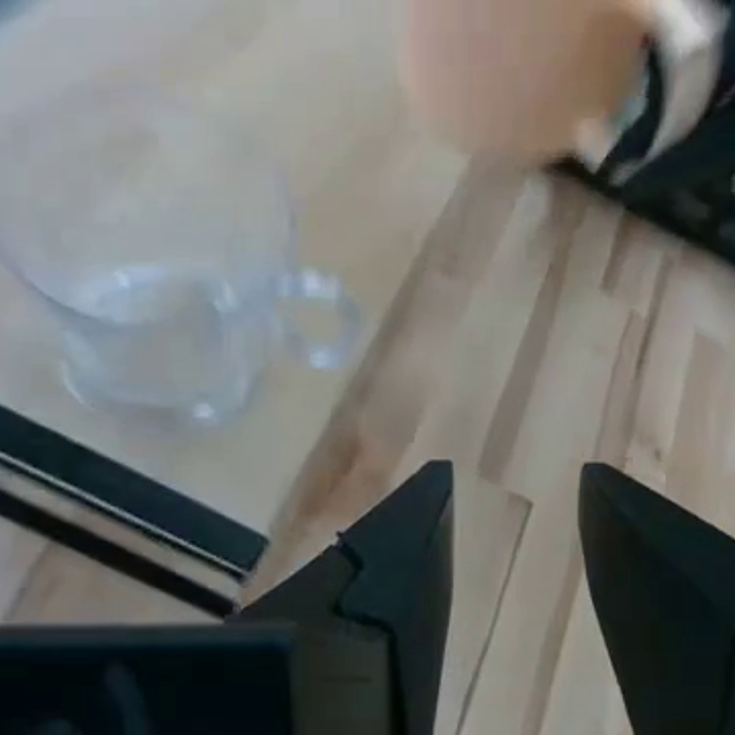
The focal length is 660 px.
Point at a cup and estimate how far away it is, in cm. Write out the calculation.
Pixel: (133, 207)
Endpoints: (51, 310), (285, 184)
Size in pixels = √((285 - 51)² + (310 - 184)²) = 266 px
Actual size ≈ 10.5 cm
Distance = focal length × actual size / size in pixels = 660 × 10.5 / 266 = 26.1 cm
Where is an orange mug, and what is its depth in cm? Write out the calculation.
Pixel: (519, 68)
Endpoints: (405, 83), (713, 83)
Size in pixels = 713 - 405 = 308 px
Actual size ≈ 9.6 cm
Distance = focal length × actual size / size in pixels = 660 × 9.6 / 308 = 20.6 cm
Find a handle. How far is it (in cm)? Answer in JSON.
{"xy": [305, 284], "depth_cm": 27.2}
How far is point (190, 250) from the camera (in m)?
0.261
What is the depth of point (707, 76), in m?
0.177
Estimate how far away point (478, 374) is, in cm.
45.2
